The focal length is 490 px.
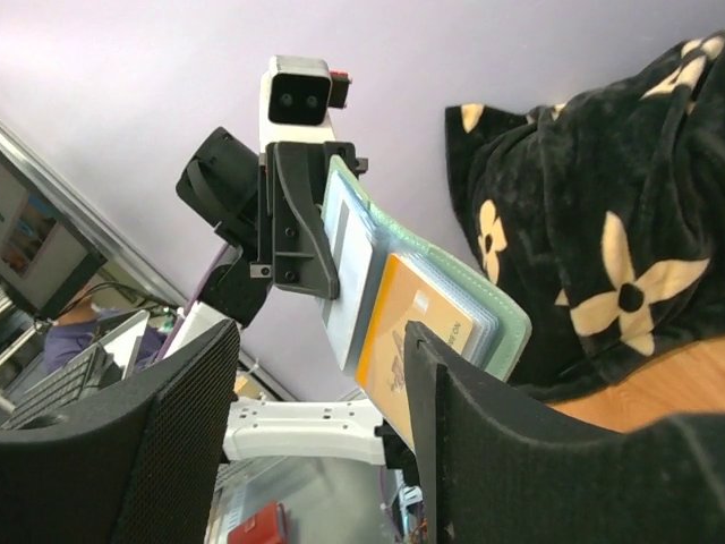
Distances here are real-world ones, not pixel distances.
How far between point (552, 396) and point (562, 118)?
13.56 inches

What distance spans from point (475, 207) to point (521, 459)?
67.8 centimetres

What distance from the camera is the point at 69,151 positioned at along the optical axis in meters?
0.72

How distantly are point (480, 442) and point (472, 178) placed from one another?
2.244 feet

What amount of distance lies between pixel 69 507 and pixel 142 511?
2.1 centimetres

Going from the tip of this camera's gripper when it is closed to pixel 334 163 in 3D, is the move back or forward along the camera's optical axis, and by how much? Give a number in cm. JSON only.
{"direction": "forward", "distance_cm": 13.0}

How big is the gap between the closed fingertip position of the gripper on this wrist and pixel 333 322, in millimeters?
135

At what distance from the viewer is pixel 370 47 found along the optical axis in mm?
681

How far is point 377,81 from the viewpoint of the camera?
701 mm

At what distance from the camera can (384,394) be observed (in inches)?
9.70

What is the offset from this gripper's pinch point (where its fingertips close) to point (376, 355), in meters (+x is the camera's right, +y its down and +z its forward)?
(0.020, 0.023, 0.099)

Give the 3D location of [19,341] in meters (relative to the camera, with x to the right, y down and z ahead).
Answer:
(-2.810, 0.571, 3.845)

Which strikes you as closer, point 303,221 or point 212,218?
point 303,221

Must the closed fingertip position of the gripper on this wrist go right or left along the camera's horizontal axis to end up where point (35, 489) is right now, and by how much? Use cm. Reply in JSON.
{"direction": "left", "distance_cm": 2.3}

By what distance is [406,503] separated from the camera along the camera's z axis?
64.6 centimetres

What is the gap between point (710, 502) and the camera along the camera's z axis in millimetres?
33

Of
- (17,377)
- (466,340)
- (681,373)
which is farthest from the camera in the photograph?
(17,377)

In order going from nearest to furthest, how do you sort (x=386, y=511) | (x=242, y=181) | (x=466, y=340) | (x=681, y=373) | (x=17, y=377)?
(x=466, y=340), (x=242, y=181), (x=681, y=373), (x=386, y=511), (x=17, y=377)

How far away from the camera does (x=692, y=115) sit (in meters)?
0.49

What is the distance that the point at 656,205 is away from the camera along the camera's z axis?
0.50 m

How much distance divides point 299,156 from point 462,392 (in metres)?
0.26

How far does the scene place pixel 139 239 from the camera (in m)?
0.79

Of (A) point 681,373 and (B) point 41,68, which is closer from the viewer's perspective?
(A) point 681,373

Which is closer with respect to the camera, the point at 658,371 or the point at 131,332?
the point at 658,371

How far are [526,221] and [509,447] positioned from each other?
1.897 ft

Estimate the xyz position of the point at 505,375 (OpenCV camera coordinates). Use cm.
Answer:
(5.6, 4.1, 19.5)

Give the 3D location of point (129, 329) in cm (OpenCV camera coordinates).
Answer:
(-34.2, 8.4, 69.9)
